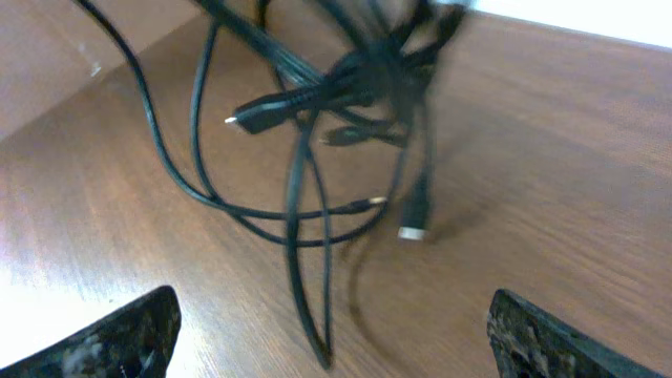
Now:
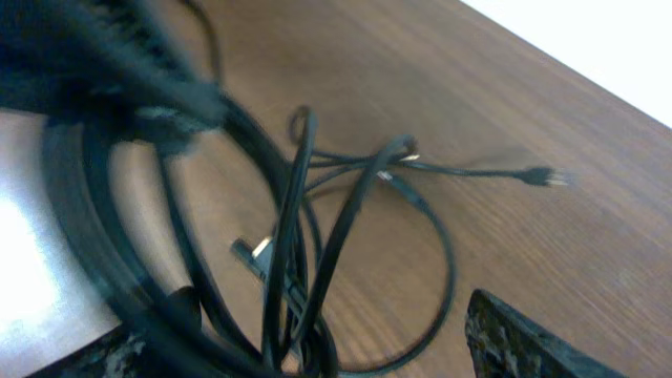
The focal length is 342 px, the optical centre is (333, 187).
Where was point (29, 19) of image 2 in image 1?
moved
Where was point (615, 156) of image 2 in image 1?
out of view
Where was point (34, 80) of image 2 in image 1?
moved
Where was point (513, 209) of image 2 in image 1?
[649, 260]
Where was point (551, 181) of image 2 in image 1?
out of view
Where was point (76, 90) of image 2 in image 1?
moved
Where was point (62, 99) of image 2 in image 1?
moved
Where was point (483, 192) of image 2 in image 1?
[592, 242]
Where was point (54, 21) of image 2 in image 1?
moved
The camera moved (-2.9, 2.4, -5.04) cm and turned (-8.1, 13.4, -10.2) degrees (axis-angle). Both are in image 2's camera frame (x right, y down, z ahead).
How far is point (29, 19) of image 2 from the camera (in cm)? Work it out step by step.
In image 1: it moved, so can't triangulate
Estimated depth ~ 6.9 cm
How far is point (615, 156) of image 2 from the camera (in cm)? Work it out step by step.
In image 1: out of view, so can't triangulate
Estimated depth ~ 35.0 cm
